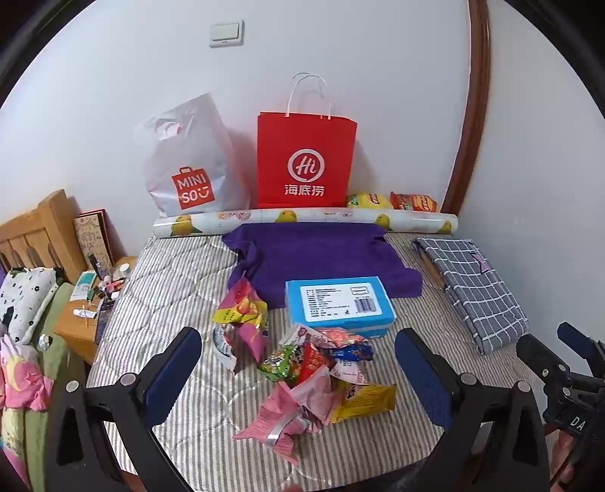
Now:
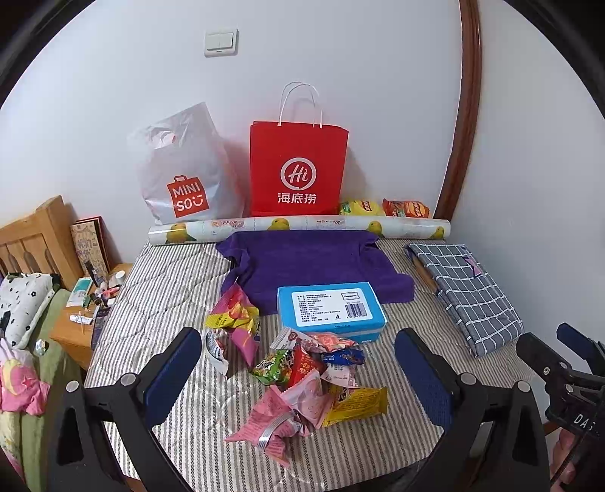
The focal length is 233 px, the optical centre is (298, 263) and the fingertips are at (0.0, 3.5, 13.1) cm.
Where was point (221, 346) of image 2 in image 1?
[228, 341]
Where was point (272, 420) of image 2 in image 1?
[281, 417]
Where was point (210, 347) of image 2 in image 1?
[217, 342]
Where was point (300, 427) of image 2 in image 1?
[308, 424]
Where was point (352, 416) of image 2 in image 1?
[360, 413]
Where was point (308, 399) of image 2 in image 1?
[317, 395]
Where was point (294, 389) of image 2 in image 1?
[303, 385]
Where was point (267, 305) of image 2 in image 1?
[275, 300]
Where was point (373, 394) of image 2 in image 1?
[382, 391]
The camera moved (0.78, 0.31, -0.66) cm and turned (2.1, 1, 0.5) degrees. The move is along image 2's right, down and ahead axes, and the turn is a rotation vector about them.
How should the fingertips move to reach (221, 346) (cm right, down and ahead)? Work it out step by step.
Same point in image 1: (228, 341)
Lens distortion: small
Without the rotation = (228, 341) rotated by (-2.1, -1, -0.5) degrees = (223, 352)
Parallax in y = 352 - 346 = 6 px, too small to triangulate
Depth ≈ 26.7 cm
Right of the camera ≈ -9.6 cm
Down from the camera ≈ 10.4 cm
Offset = (right, down, depth) - fingertips = (-9.6, 10.4, 26.7) - (0.0, 3.5, 13.1) = (-9.6, 6.9, 13.6) cm
Is that point where the fingertips would close? no
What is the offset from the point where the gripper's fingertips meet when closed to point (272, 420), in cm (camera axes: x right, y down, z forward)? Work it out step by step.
Same point in image 1: (281, 417)
Lens distortion: too large to triangulate
Depth ≈ 21.3 cm
Right of the camera ≈ -2.9 cm
Down from the camera ≈ 17.4 cm
Offset = (right, down, depth) - fingertips = (-2.9, 17.4, 21.3) - (0.0, 3.5, 13.1) = (-2.9, 13.9, 8.2) cm
Is that point where the fingertips would close? no
